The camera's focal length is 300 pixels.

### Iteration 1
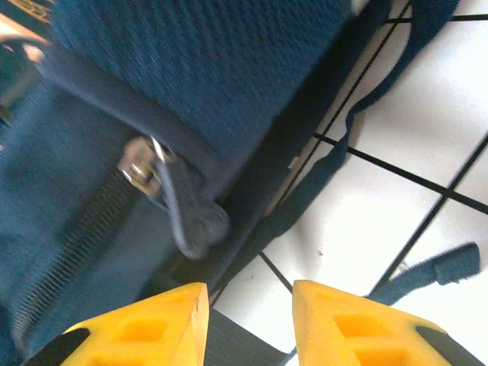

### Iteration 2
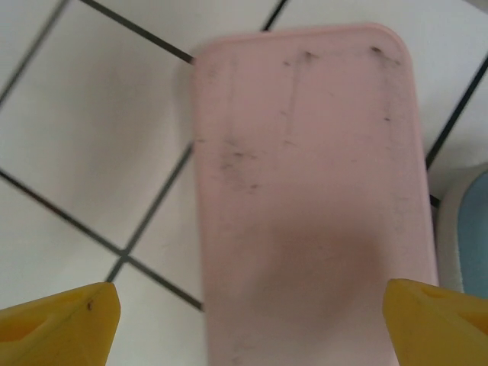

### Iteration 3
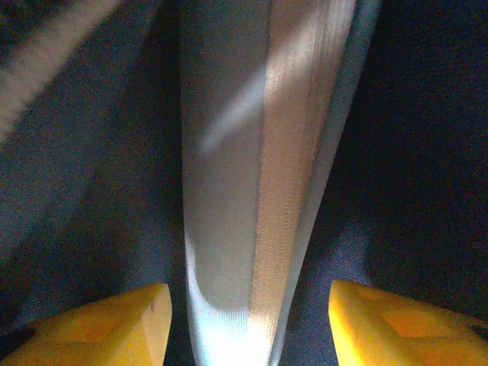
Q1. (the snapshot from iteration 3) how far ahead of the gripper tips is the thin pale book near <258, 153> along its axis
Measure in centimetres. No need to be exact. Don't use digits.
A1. one centimetre

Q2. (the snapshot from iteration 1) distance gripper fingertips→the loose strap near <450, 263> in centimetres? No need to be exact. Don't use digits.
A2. eleven centimetres

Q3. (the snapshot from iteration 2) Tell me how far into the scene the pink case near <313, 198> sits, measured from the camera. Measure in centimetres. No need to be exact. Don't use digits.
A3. thirteen centimetres

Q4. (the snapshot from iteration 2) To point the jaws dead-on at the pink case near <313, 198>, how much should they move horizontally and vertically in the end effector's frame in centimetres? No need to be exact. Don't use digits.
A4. right: three centimetres / up: one centimetre

